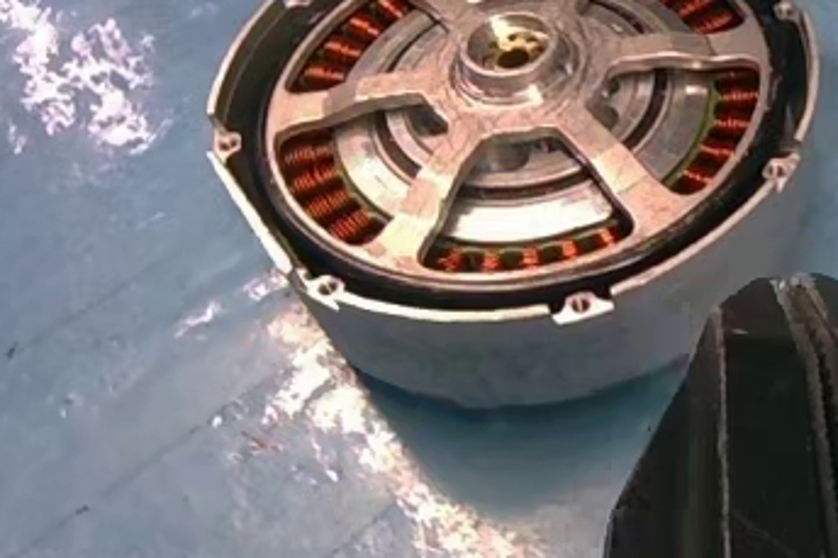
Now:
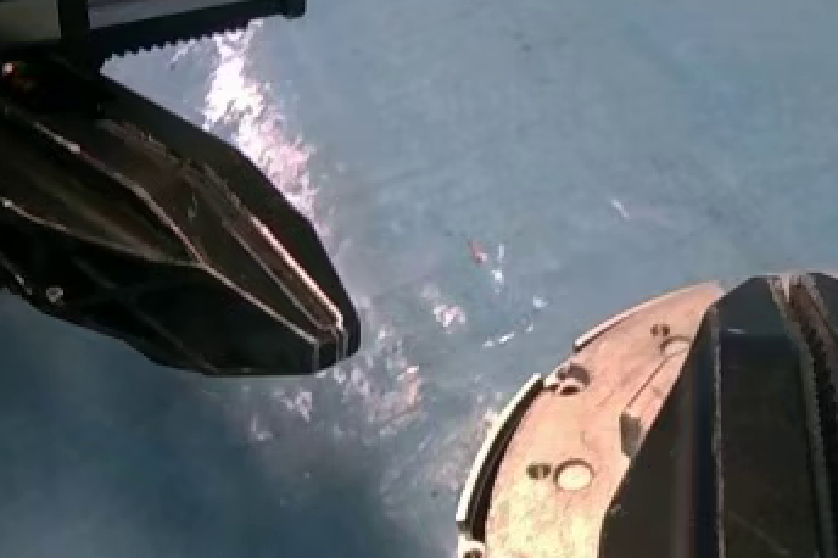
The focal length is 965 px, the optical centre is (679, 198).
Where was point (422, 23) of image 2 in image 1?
out of view
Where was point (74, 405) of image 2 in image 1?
out of view
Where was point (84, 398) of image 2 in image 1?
out of view
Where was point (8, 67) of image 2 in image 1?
out of view
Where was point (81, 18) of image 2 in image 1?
out of view
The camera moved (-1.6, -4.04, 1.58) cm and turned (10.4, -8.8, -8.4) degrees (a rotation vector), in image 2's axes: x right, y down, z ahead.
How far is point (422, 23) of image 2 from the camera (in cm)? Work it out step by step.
Same point in image 1: out of view, so can't triangulate
Depth by eye ≈ 31.2 cm
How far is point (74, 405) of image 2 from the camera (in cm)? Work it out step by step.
Same point in image 1: out of view, so can't triangulate
Depth by eye ≈ 19.9 cm
